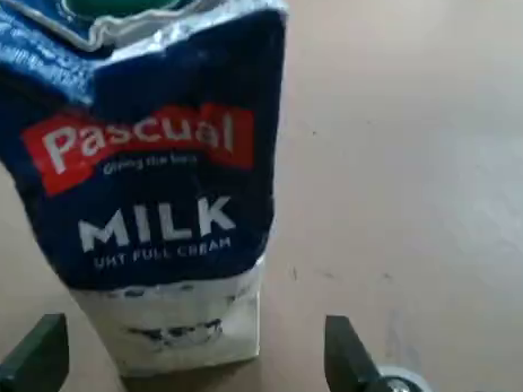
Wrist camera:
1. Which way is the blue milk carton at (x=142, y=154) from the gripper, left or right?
Left for the blue milk carton at (x=142, y=154).
